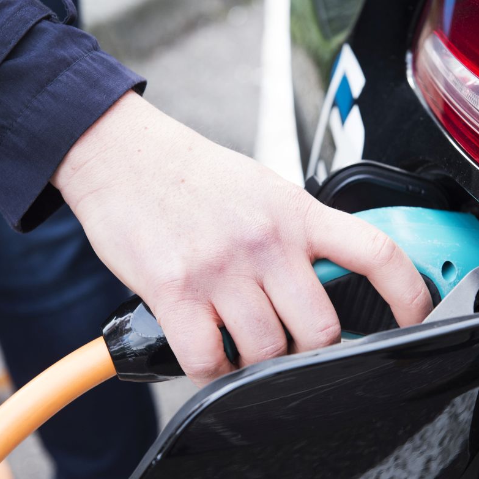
### Along the viewing direction, how far away is the blue and white sticker at column 340, row 117 (centimetres)? Leave out the unit.
74.9

